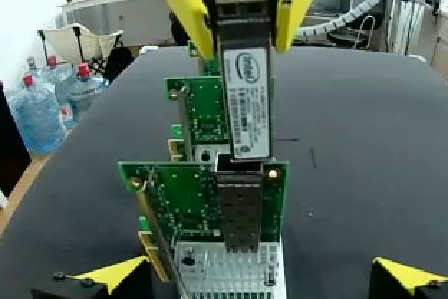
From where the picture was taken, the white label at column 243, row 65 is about 88mm away.
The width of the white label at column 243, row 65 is 13mm.
